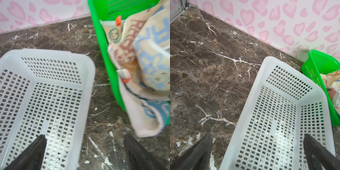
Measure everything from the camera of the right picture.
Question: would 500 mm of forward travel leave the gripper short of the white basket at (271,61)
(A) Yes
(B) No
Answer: (B)

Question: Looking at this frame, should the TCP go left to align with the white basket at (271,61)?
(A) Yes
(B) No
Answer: (B)

